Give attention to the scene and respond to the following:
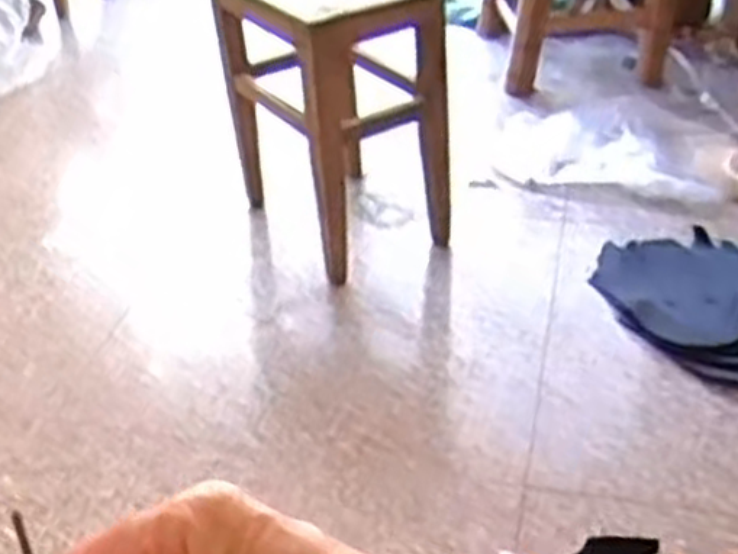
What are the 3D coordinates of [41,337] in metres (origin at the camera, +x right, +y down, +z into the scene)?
(-0.461, 0.085, 1.475)

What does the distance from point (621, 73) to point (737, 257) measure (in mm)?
750

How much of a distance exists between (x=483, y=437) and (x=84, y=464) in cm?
47.2

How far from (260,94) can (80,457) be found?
0.624m

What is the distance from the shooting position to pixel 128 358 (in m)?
1.413

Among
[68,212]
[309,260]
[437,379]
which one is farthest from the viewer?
[68,212]

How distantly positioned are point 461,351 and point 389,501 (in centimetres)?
29.1

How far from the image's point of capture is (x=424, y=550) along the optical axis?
112.9 centimetres

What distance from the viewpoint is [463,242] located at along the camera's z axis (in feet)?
5.365

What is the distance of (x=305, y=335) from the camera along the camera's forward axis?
1489 millimetres

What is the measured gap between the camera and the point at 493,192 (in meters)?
1.772

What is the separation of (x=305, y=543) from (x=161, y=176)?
1.517 metres

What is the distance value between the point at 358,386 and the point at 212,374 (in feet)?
0.648

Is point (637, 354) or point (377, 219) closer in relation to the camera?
point (637, 354)

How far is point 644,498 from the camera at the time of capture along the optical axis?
1182 mm

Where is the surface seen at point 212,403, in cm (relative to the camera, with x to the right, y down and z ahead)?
(-20.1, 16.3, 135.6)

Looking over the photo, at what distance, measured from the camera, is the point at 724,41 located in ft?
7.232

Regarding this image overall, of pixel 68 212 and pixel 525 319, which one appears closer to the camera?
pixel 525 319

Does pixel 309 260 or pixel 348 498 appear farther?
pixel 309 260

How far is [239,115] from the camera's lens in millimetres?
1661

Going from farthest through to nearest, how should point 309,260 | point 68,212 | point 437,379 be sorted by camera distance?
1. point 68,212
2. point 309,260
3. point 437,379

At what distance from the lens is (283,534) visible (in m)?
0.304

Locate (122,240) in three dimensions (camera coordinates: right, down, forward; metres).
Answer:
(-0.410, -0.061, 1.750)
